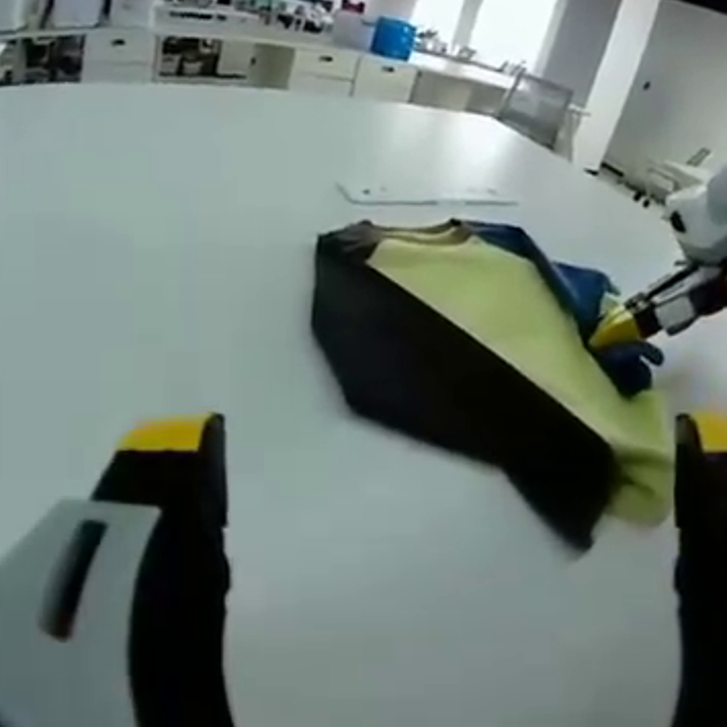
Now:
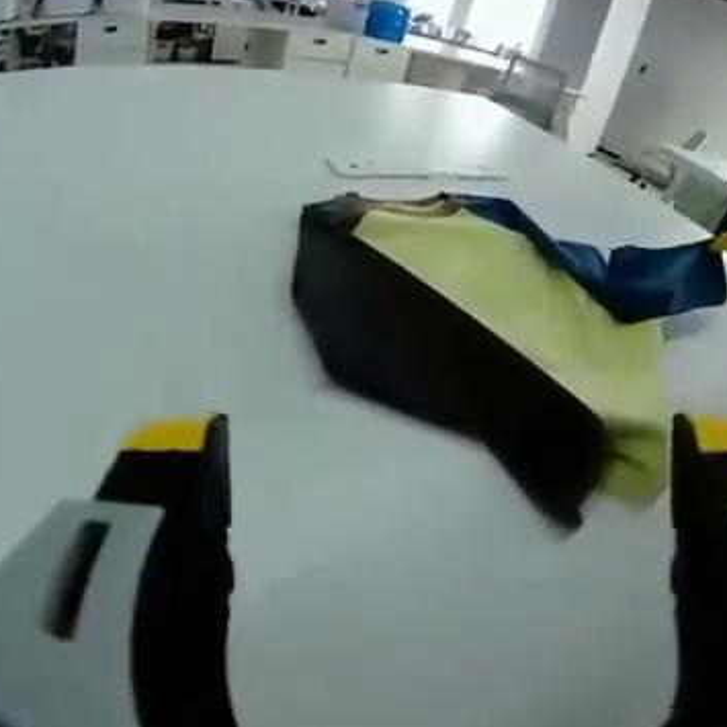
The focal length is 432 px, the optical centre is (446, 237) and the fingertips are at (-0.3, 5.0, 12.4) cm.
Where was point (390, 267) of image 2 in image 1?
[402, 295]
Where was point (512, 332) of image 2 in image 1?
[521, 358]
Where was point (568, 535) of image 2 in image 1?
[578, 556]
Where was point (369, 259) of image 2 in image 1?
[383, 287]
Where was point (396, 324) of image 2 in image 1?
[411, 354]
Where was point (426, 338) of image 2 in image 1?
[441, 368]
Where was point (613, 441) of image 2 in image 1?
[621, 466]
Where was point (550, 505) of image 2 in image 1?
[562, 527]
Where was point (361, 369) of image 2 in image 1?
[378, 398]
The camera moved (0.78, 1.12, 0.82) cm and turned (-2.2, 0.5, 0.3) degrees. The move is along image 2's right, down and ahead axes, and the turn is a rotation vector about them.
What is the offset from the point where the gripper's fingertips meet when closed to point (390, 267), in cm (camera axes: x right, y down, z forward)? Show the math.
In image 1: (402, 295)
Lens distortion: too large to triangulate
Estimated depth ≈ 32.6 cm
Right of the camera = (x − centre x) × depth ÷ focal length = (390 − 446) × 32.6 ÷ 432 = -4.2 cm
Down from the camera = (y − centre y) × depth ÷ focal length = (267 − 237) × 32.6 ÷ 432 = 2.3 cm
From the fingertips = (right, down, depth) − fingertips = (-4.2, 2.3, 32.6) − (-0.3, 5.0, 12.4) = (-3.9, -2.7, 20.2) cm
Between the fingers? no
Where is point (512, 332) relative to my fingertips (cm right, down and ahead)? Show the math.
In image 1: (521, 358)
Lens distortion: too large to triangulate
Estimated depth ≈ 32.8 cm
Right of the camera ≈ 5.2 cm
Down from the camera ≈ 7.4 cm
From the fingertips = (right, down, depth) − fingertips = (5.2, 7.4, 32.8) − (-0.3, 5.0, 12.4) = (5.5, 2.4, 20.4) cm
Between the fingers? no
